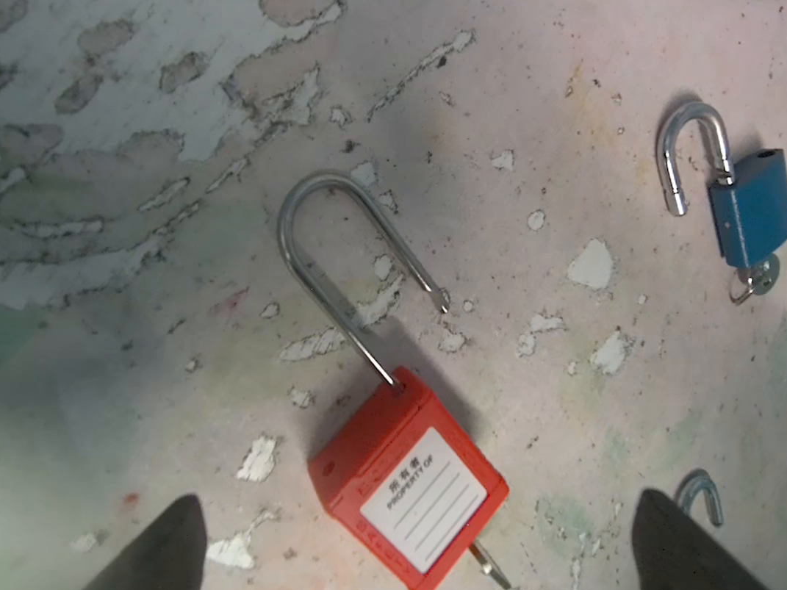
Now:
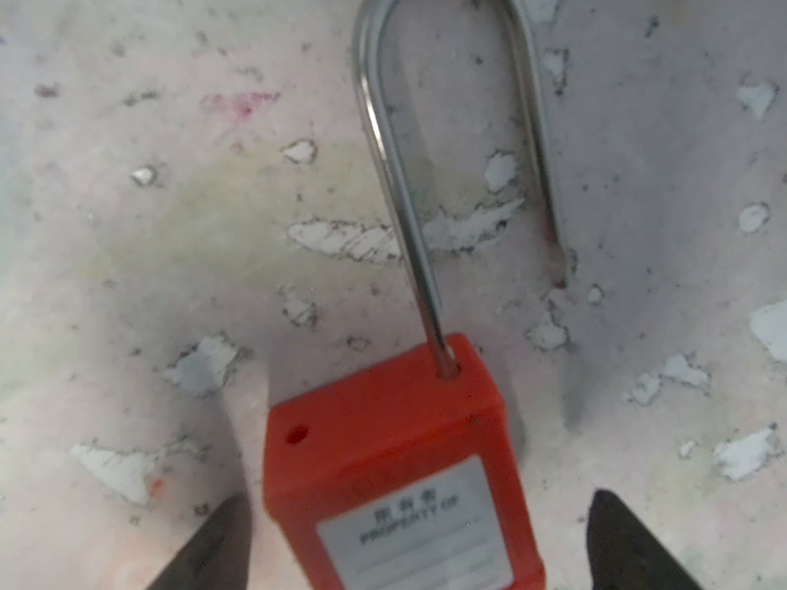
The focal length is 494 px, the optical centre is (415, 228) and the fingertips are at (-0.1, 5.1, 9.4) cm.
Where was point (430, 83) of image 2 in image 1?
[325, 241]
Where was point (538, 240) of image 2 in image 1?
[421, 292]
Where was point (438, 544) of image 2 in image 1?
[433, 489]
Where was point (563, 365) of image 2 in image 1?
[470, 355]
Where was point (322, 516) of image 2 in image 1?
[361, 503]
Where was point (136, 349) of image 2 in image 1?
[217, 467]
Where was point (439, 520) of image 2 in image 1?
[427, 474]
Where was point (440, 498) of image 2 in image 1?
[422, 461]
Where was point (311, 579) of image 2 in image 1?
[368, 545]
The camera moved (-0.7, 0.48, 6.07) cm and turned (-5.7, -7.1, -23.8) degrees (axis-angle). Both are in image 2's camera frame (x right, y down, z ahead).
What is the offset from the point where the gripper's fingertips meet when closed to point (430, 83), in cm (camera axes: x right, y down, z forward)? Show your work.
Same point in image 1: (325, 241)
Lens distortion: small, but non-square pixels can throw off triangulation
Depth by eye ~ 7.8 cm
Right of the camera ~ 0.2 cm
Down from the camera ~ -2.1 cm
Offset = (right, down, depth) - fingertips = (0.2, -2.1, 7.8) - (-0.1, 5.1, 9.4) = (0.3, -7.2, -1.6) cm
If I closed now, would that point be between the fingertips? no
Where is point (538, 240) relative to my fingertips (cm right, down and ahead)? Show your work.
Same point in image 1: (421, 292)
Lens distortion: small
With the camera's turn undone = (421, 292) rotated by (5.7, 7.1, 23.8) degrees = (464, 254)
Disparity in x = 464 - 538 = -74 px
Pixels from centre = 464 - 415 = 49 px
Depth = (focal length * move right - pixels from centre * move ahead) / disparity = (494 * (-0.7) - 49 * 6.07) / (-74) = (-345.8 - 297.43) / (-74) = -643.23 / (-74) = 8.7 cm
Right of the camera = (x - centre x) * depth / focal length = (538 - 415) * 8.7 / 494 = 2.2 cm
Down from the camera = (y - centre y) * depth / focal length = (240 - 228) * 8.7 / 494 = 0.2 cm
Offset = (right, down, depth) - fingertips = (2.2, 0.2, 8.7) - (-0.1, 5.1, 9.4) = (2.3, -4.9, -0.7) cm
If I closed now, would that point be between the fingertips? no
